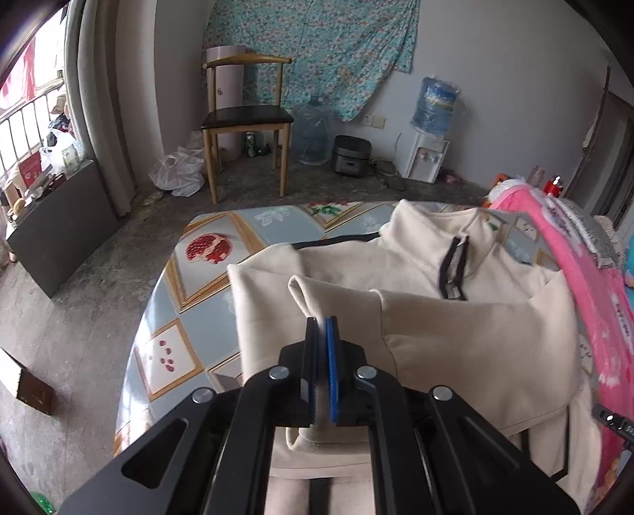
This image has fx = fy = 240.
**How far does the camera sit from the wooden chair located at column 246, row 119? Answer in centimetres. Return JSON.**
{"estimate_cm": 89.4}

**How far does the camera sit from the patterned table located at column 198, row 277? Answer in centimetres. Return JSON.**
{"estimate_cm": 26.5}

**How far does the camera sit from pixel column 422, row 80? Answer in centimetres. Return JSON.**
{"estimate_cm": 118.9}

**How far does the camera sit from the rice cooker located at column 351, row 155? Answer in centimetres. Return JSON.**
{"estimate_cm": 132.6}

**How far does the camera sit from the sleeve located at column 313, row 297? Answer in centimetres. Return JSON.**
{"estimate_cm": 14.8}

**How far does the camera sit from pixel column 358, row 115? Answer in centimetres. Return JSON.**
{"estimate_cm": 144.2}

